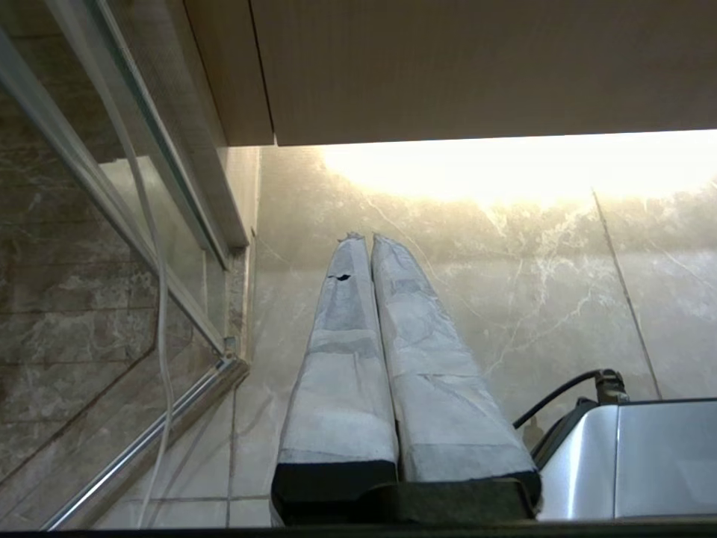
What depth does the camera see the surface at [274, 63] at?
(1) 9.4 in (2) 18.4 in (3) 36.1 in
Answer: 2
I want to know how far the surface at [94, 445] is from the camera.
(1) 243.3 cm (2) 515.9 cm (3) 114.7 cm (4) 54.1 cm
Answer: 4
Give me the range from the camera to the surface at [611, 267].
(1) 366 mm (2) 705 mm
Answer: 2
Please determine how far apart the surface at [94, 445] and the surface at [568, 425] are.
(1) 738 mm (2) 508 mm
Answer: 2
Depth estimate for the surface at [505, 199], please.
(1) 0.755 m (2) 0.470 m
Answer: 1
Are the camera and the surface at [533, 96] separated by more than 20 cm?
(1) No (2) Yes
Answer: 2
